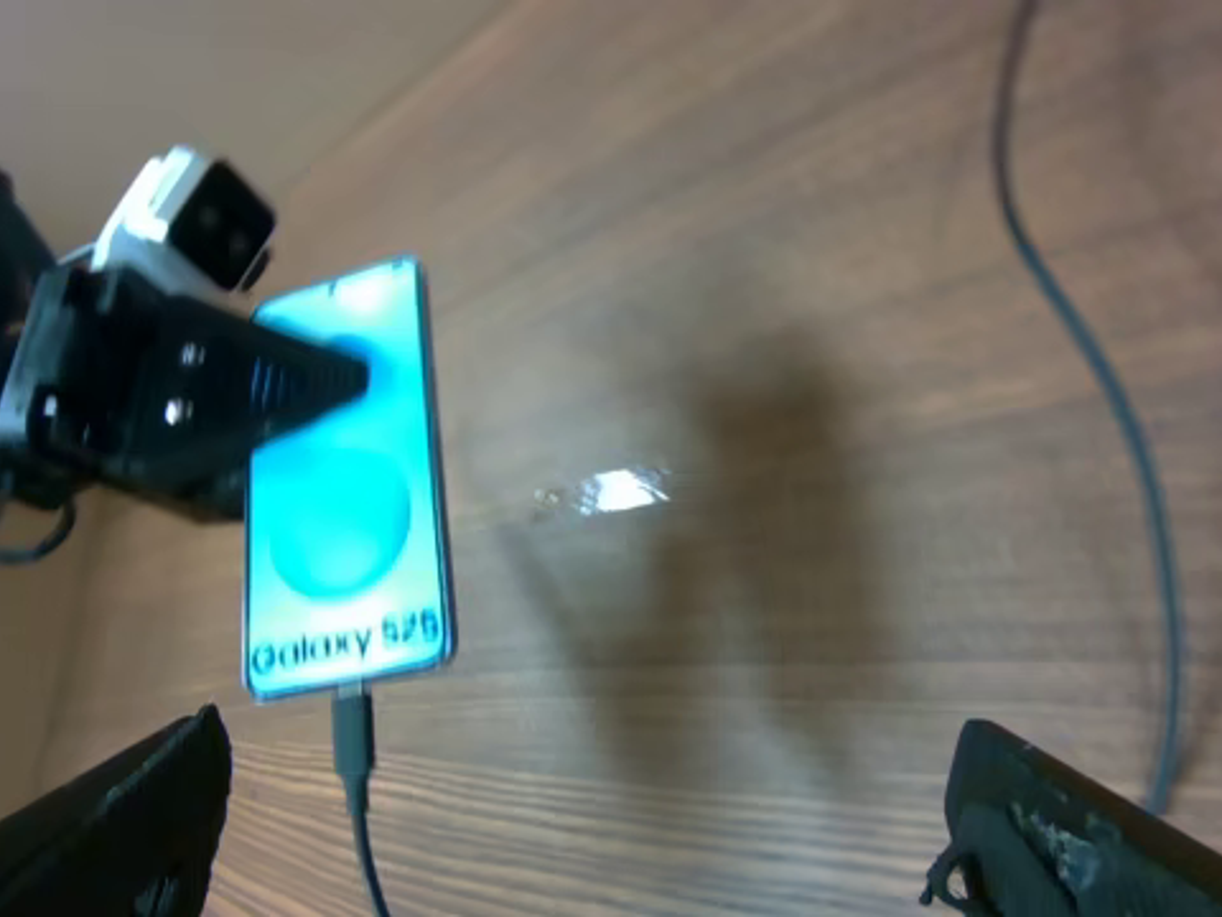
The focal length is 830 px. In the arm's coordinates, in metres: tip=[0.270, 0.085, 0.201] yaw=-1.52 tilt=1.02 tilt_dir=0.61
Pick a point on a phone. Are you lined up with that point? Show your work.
Phone: pixel (350, 589)
Going straight down, the gripper lands at: (1057, 776)
Gap right in the image: about -0.153 m
Gap up in the image: about 0.052 m
Image right, in the arm's axes = (cos(yaw), sin(yaw)) = (cos(-1.52), sin(-1.52)) = (0.051, -0.999)
Image up, in the arm's axes = (-sin(yaw), cos(yaw)) = (0.999, 0.051)
Move = gap right * image right + gap up * image up = -0.153 * (0.051, -0.999) + 0.052 * (0.999, 0.051) = (0.044, 0.155) m
New position = tip + move = (0.270, 0.085) + (0.044, 0.155) = (0.314, 0.240) m
Distance to move = sqrt(0.044^2 + 0.155^2) = 0.161 m
Lined up (within 0.02 m)? 0.161 >= 0.02, so no
